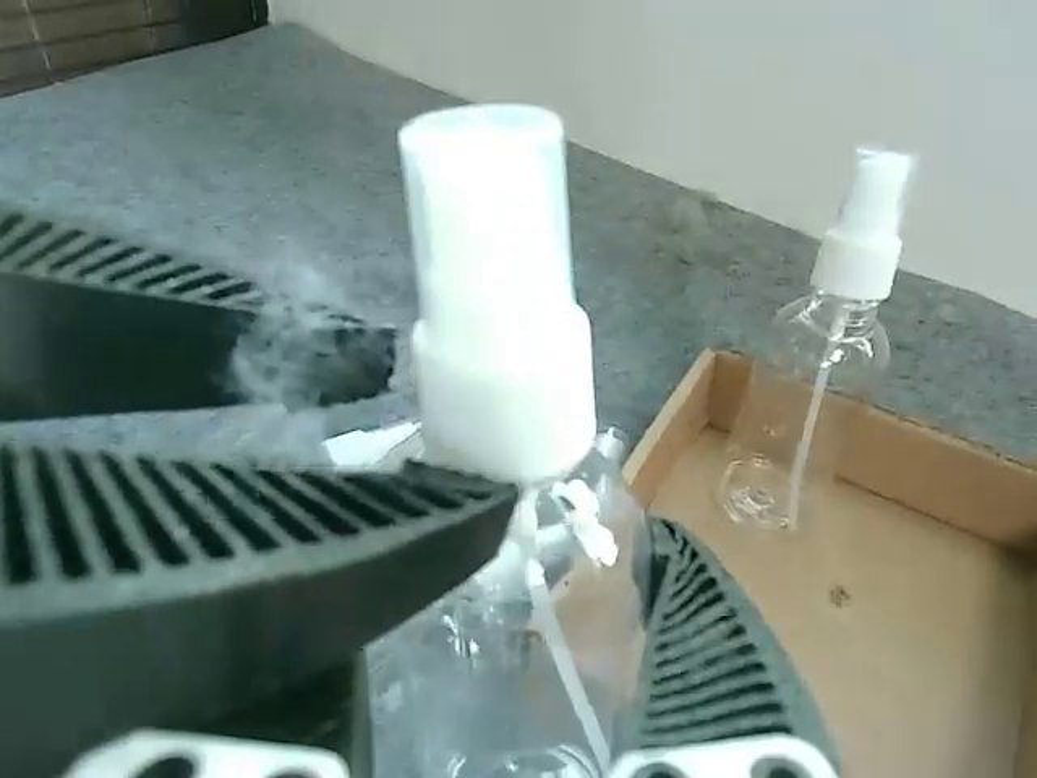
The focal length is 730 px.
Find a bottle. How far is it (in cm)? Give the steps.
Pixel: (827, 344)
Edges: (776, 315), (885, 369)
Apparent size = √((885 - 776)² + (369 - 315)²) = 122 px
Physical size ≈ 3.8 cm
Depth = focal length × physical size / apparent size = 730 × 3.8 / 122 = 22.7 cm
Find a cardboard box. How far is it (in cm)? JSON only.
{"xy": [898, 600], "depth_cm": 26.8}
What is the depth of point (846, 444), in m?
0.30
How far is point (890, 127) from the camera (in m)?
0.40
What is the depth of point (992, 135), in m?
0.37
